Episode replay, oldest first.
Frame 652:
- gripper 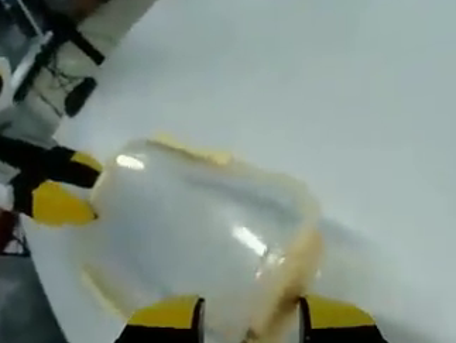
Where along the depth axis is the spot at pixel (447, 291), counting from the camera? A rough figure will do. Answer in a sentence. The spot at pixel (447, 291) is at a depth of 126 millimeters.
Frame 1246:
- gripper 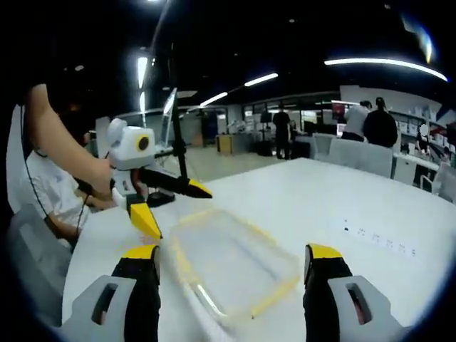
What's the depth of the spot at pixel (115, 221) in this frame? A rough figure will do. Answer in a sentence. Looking through the camera, the spot at pixel (115, 221) is about 327 millimeters away.
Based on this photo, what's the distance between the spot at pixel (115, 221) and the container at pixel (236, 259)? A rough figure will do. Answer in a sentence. The straight-line distance between the spot at pixel (115, 221) and the container at pixel (236, 259) is 355 millimeters.
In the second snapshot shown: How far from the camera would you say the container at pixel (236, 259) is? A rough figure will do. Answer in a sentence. The distance from the camera to the container at pixel (236, 259) comes out to 227 millimeters.
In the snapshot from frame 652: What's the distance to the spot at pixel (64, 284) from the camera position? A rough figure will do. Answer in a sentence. The estimated depth of the spot at pixel (64, 284) from the camera is 327 millimeters.
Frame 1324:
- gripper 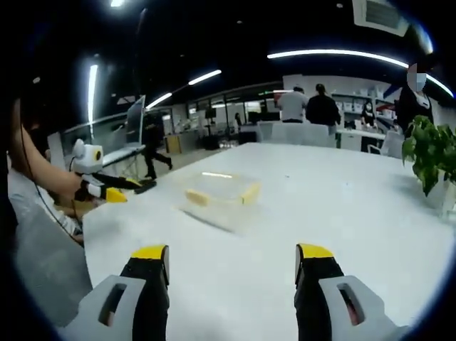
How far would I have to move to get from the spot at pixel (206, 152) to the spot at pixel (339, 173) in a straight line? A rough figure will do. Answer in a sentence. distance from the spot at pixel (206, 152) to the spot at pixel (339, 173) is roughly 4230 millimeters
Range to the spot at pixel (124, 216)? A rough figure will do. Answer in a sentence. From the look of it, the spot at pixel (124, 216) is 345 millimeters from the camera.
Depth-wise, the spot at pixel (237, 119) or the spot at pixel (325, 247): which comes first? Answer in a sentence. Looking at the spot at pixel (237, 119) and the spot at pixel (325, 247), what sits nearer the lens is the spot at pixel (325, 247).
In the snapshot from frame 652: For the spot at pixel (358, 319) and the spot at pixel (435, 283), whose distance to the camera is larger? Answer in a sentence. Measured from the camera, the farther of the spot at pixel (358, 319) and the spot at pixel (435, 283) is the spot at pixel (435, 283).
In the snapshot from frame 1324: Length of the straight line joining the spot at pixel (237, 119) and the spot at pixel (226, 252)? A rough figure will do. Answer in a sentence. distance from the spot at pixel (237, 119) to the spot at pixel (226, 252) is roughly 4810 millimeters
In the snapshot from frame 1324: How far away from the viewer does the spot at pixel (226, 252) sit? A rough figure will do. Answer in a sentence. The depth at the spot at pixel (226, 252) is 228 millimeters.
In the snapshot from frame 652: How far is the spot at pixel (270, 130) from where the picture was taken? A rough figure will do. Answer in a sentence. Seen from the camera, the spot at pixel (270, 130) lies at a depth of 257 millimeters.
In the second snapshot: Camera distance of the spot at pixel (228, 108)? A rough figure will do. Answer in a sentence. From the lens, the spot at pixel (228, 108) is about 4999 millimeters away.
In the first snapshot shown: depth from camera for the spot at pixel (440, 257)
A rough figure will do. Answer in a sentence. The range from the camera to the spot at pixel (440, 257) is 138 millimeters.
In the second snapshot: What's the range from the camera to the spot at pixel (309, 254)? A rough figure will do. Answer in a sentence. The depth of the spot at pixel (309, 254) is 85 millimeters.
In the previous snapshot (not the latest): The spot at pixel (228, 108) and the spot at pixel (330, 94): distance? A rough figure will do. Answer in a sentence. The spot at pixel (228, 108) and the spot at pixel (330, 94) sit about 3615 millimeters from each other.
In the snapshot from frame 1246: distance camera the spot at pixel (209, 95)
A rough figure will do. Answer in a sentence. Relative to the camera, the spot at pixel (209, 95) sits at a depth of 4826 millimeters.
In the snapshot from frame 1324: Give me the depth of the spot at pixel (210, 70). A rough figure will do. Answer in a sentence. Looking through the camera, the spot at pixel (210, 70) is about 3813 millimeters away.
